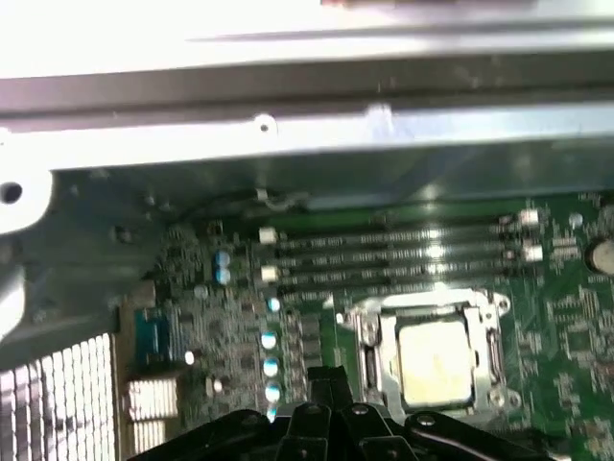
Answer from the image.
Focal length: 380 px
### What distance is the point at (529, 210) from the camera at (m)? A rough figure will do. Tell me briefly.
Along the camera's viewing axis, the point at (529, 210) is 0.21 metres out.

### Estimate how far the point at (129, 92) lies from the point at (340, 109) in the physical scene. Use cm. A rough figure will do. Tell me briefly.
The point at (340, 109) and the point at (129, 92) sit about 4 centimetres from each other.

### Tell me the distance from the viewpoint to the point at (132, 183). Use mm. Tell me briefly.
From the viewpoint of this photo, the point at (132, 183) is 130 millimetres away.

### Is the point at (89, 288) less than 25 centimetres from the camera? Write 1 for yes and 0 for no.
1

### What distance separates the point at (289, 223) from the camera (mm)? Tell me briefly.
In camera coordinates, the point at (289, 223) has a depth of 221 millimetres.

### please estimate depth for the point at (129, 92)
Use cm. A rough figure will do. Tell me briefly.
The point at (129, 92) lies at roughly 7 centimetres from the camera.

